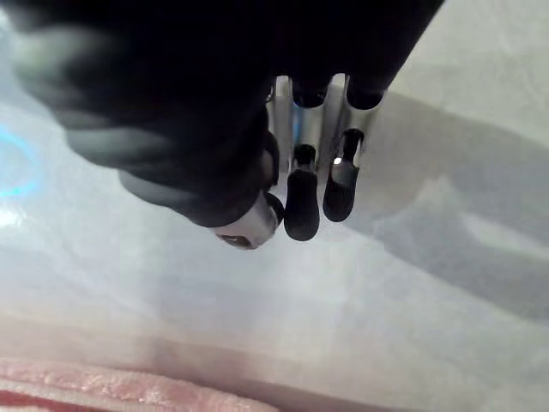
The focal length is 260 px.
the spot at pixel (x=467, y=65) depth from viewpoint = 11 centimetres
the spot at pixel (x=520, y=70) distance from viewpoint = 11 centimetres
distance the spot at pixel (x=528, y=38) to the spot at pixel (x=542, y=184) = 7 centimetres
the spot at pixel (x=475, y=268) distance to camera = 15 centimetres
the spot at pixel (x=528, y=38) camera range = 11 centimetres
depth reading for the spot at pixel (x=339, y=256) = 14 centimetres
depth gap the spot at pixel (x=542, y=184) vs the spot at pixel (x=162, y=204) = 7 centimetres
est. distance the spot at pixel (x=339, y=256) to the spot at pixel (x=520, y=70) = 12 centimetres
